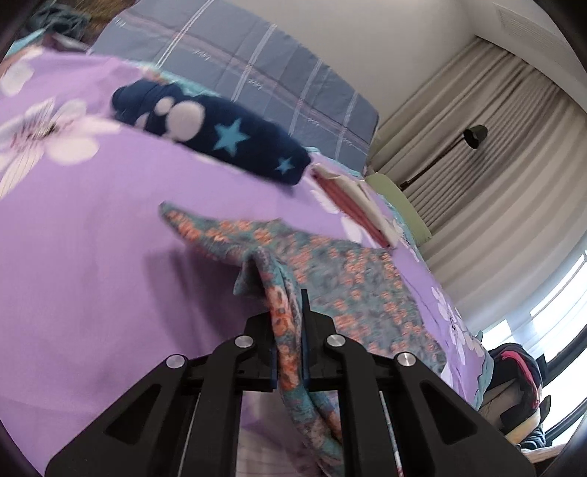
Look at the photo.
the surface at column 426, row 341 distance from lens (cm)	32.8
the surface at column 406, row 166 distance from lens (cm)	137.7
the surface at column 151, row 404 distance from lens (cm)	4.6
